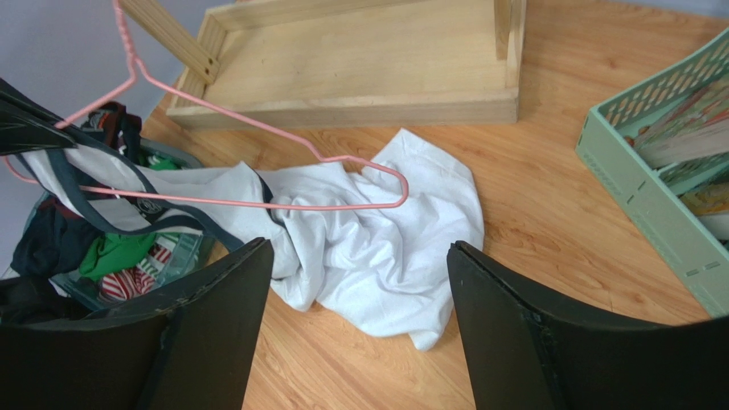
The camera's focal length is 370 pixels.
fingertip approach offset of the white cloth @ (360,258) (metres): 0.133
